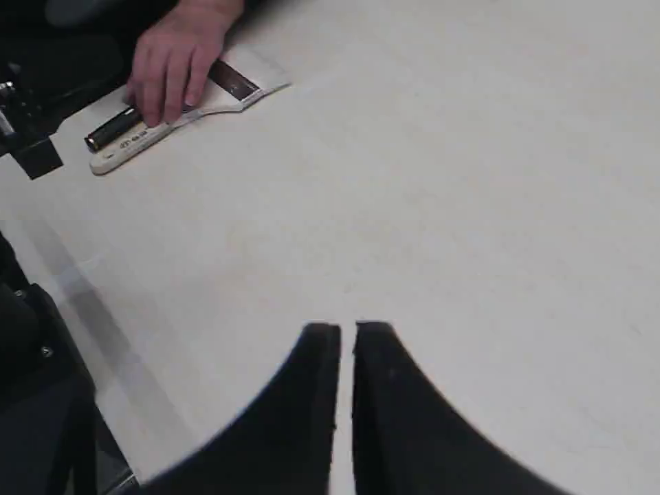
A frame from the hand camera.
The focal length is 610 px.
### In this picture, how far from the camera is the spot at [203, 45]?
Its depth is about 66.4 centimeters.

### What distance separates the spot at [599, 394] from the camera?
It's roughly 41.6 centimeters from the lens.

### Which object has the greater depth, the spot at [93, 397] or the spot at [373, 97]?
The spot at [373, 97] is deeper.

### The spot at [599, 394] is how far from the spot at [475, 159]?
My estimate is 24.4 centimeters.

